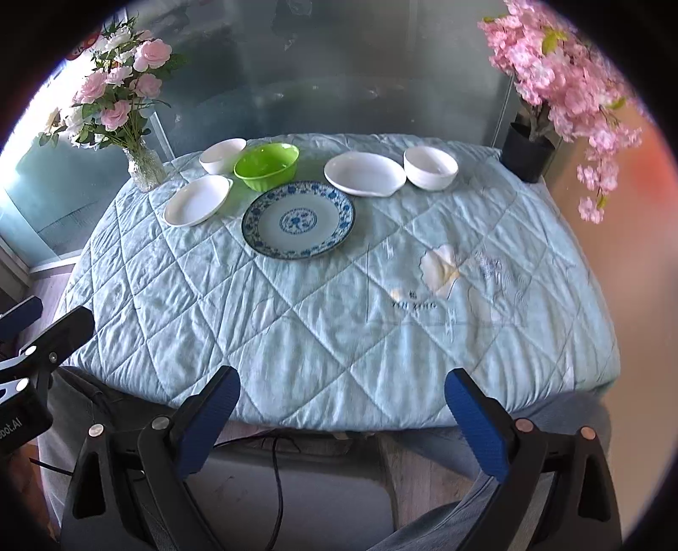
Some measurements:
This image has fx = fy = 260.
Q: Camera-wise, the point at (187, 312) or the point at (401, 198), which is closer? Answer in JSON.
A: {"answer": "point at (187, 312)"}
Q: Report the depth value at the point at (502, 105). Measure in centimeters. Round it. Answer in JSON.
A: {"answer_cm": 47}
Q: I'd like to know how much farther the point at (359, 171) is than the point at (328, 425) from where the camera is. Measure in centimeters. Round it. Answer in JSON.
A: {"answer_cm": 20}
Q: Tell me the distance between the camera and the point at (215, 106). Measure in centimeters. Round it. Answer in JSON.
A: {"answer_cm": 51}
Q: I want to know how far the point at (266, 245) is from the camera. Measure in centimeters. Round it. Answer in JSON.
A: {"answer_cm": 37}
